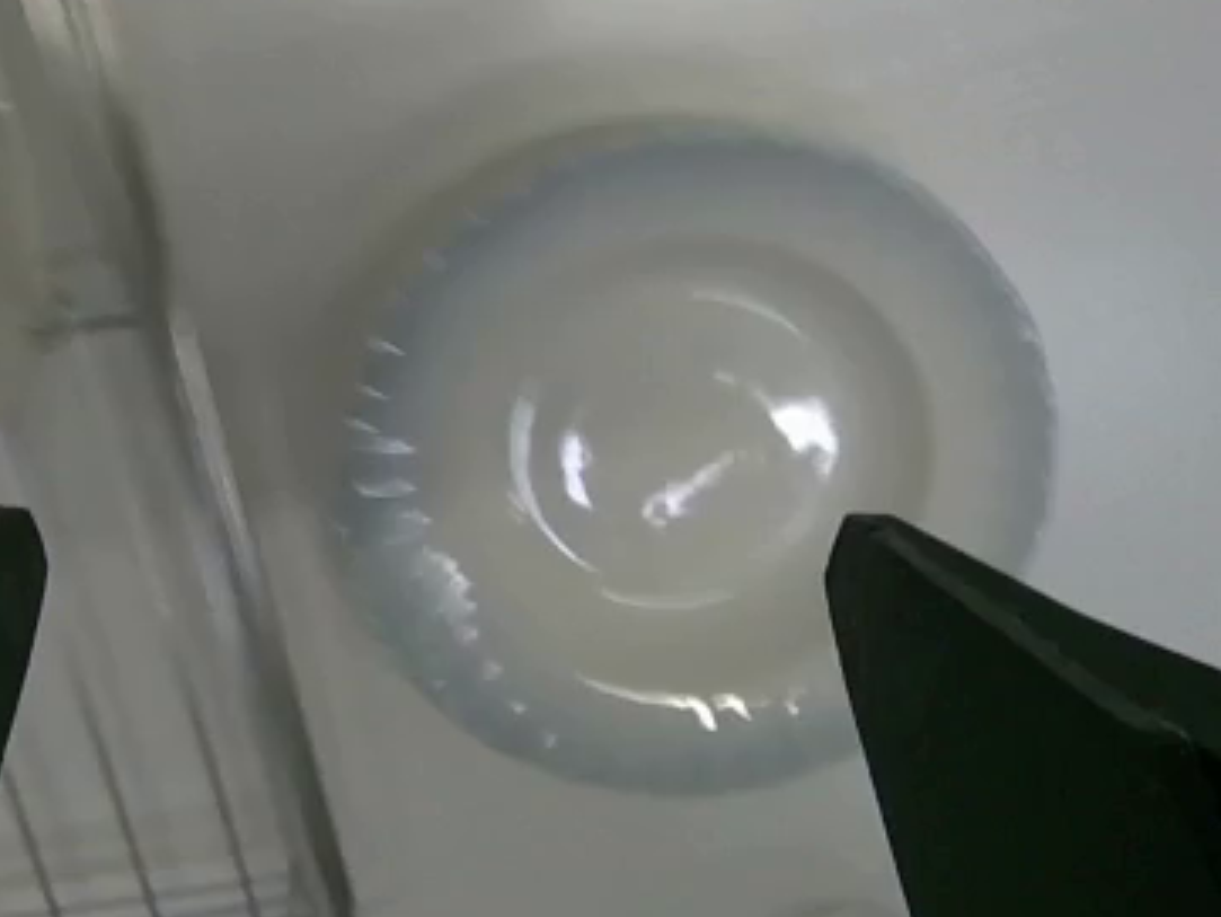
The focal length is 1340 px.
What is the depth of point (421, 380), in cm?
36.7
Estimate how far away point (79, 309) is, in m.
0.363
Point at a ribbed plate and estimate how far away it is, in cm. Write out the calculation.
Pixel: (695, 444)
Opposite edges: (435, 703), (916, 194)
Span in pixels = √((916 − 435)² + (703 − 194)²) = 700 px
True span ≈ 20.0 cm
Depth = focal length × true span / span in pixels = 1340 × 20.0 / 700 = 38.3 cm
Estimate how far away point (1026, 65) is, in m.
0.339
